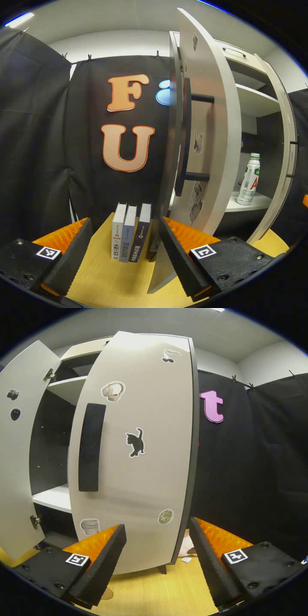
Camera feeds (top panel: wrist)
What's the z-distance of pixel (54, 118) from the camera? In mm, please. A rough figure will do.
617
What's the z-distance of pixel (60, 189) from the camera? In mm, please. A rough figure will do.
642
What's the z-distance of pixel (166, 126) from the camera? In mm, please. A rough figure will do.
793
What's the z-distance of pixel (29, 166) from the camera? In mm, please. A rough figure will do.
456
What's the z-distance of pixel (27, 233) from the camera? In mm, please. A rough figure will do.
361
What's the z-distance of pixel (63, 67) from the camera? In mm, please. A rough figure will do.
627
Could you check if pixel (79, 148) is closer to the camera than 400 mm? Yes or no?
No
